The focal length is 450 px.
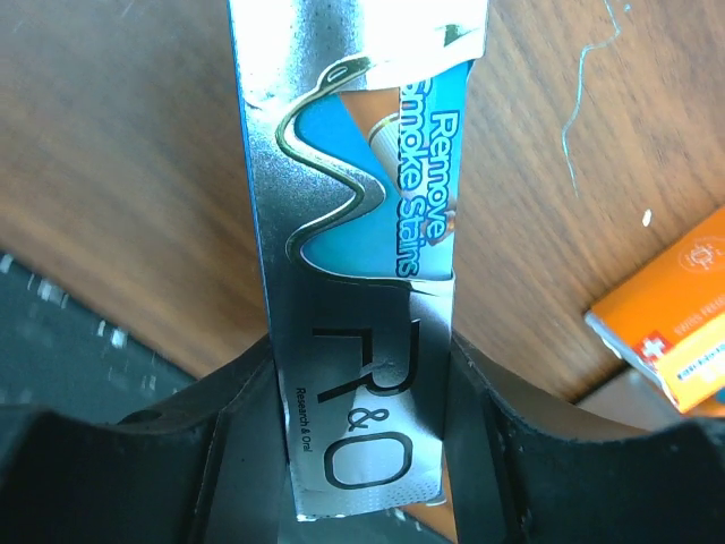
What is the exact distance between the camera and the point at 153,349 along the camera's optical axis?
0.502 ft

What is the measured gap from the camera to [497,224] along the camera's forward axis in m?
0.153

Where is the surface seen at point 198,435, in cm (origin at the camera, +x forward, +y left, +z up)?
(6.1, 2.4, -2.2)

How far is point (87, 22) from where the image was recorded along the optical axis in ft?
0.352

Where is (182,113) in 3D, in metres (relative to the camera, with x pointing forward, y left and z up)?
(0.120, 0.051, 0.045)

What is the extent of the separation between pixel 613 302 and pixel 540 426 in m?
0.131

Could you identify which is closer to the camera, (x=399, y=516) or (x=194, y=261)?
(x=194, y=261)

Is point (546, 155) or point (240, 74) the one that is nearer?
point (240, 74)

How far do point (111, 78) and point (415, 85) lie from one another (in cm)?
8.2

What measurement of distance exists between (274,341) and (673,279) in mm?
145

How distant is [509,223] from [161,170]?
0.112 meters

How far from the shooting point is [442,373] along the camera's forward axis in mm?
116

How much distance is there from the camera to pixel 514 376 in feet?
0.314

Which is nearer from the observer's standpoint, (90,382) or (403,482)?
(403,482)

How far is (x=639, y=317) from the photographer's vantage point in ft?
0.526

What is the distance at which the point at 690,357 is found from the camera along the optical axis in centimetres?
14.9

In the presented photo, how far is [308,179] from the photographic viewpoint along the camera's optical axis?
0.294 feet

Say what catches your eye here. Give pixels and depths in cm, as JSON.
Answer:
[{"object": "metallic toothpaste box", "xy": [352, 217], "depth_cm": 9.5}, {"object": "bench", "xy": [137, 170], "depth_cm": 12.5}]
